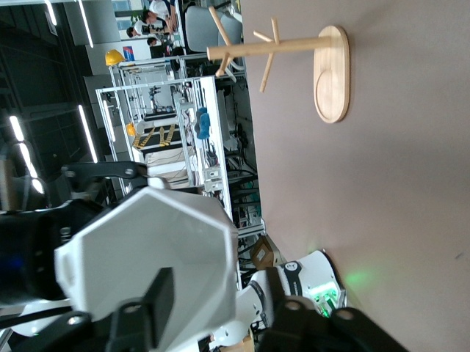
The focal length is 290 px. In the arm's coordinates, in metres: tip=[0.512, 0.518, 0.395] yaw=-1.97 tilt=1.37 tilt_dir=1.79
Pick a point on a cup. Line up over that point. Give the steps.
Cup: at (150, 257)
Spot straight below the gripper: right of the image
Gap right in the image ≈ -0.030 m
Gap up in the image ≈ -0.005 m
Image right, in the arm's axes = (cos(yaw), sin(yaw)) = (cos(-1.97), sin(-1.97)) = (-0.389, -0.921)
Image up, in the arm's axes = (-sin(yaw), cos(yaw)) = (0.921, -0.389)
Move = gap right × image right + gap up × image up = -0.030 × (-0.389, -0.921) + (-0.005) × (0.921, -0.389) = (0.007, 0.030) m
New position = tip + move = (0.512, 0.518) + (0.007, 0.030) = (0.519, 0.548) m
Length of the move = √(0.007² + 0.030²) = 0.031 m
Lined up before moving (within 0.02 m)? 0.031 ≥ 0.02, so no
